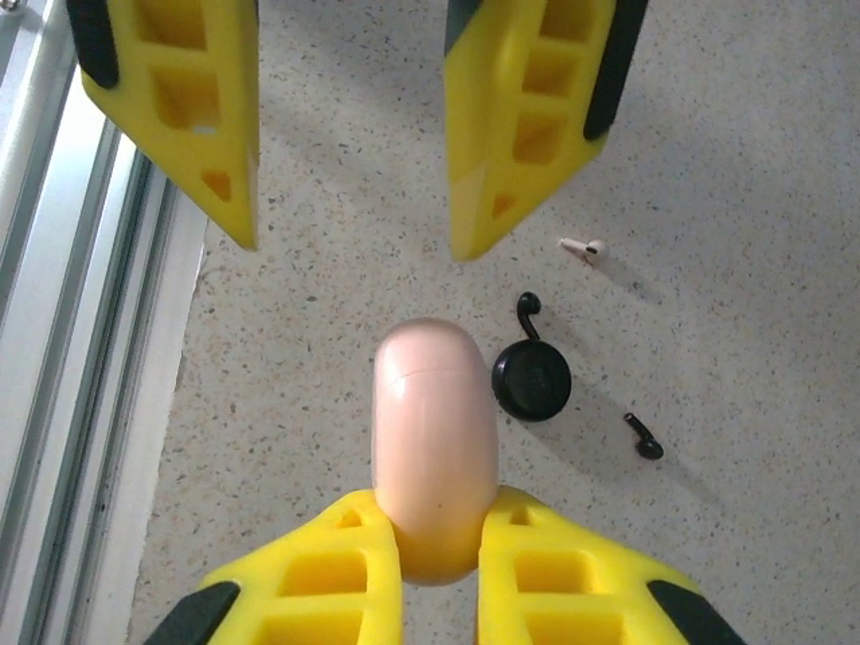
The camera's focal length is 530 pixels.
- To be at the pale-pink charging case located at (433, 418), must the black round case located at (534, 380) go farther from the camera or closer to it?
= closer
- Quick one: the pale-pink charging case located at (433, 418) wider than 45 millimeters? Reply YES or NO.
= NO
